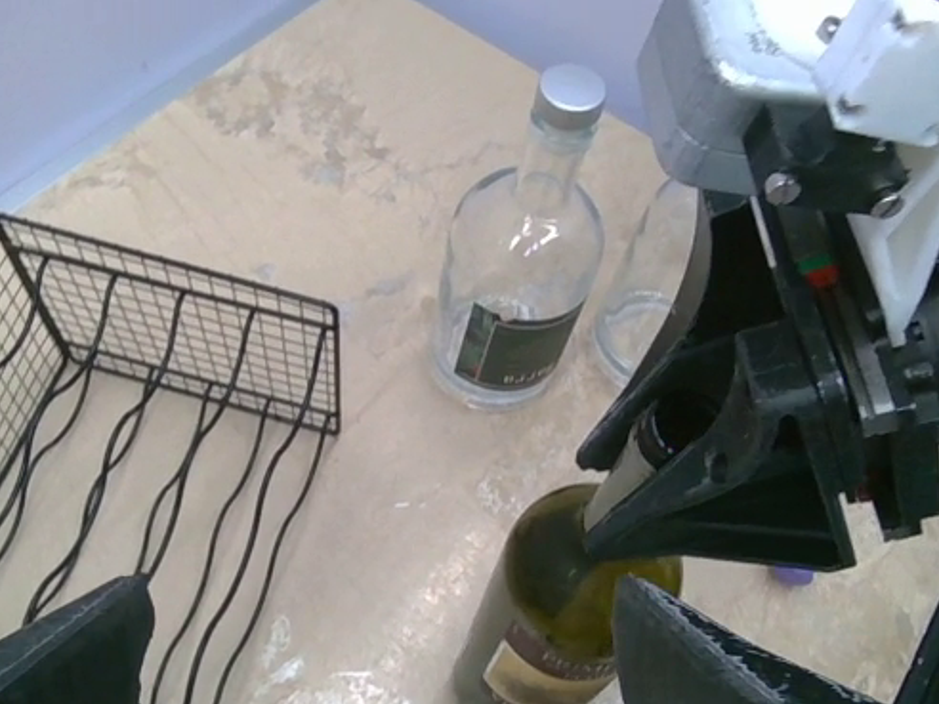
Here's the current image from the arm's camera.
How far must I push the gripper forward so the fingertips line up with the bottle at pixel (527, 224)?
a: 0.80 metres
b: 0.50 metres
c: 0.20 metres
d: 0.32 metres
d
How far must I push the gripper forward so the fingertips line up with the brown label at pixel (544, 685)?
a: 0.06 metres
b: 0.09 metres
b
Could you work out how far sideways the hand must move to line up with the bottle at pixel (527, 224)?
a: left 0.07 metres
b: right 0.07 metres
b
Should the TCP slide left or right to align with the brown label at pixel (544, 685)?
a: right
b: left
a
